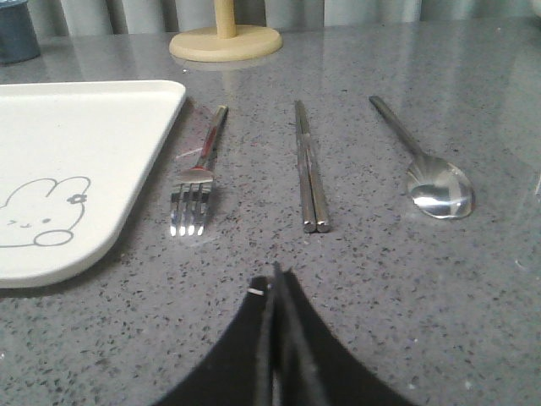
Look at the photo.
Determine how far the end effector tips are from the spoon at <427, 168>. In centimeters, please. 17.5 cm
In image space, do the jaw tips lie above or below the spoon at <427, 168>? below
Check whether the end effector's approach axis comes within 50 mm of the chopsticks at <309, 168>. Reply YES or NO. YES
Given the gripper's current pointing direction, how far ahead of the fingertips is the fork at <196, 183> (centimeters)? 13.4 cm
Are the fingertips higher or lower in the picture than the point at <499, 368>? higher
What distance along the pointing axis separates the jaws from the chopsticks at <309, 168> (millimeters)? 165 mm
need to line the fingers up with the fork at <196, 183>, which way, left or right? left
